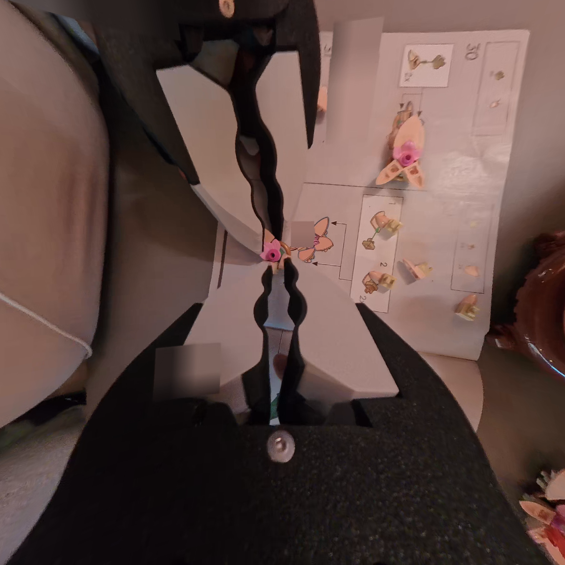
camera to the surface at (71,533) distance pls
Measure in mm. It's 38 mm away.
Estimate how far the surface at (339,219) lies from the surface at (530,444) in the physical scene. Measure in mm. Straight line: 176 mm.
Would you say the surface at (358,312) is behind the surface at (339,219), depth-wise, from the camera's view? nope
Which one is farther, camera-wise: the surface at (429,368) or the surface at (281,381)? The surface at (281,381), it's more distant.
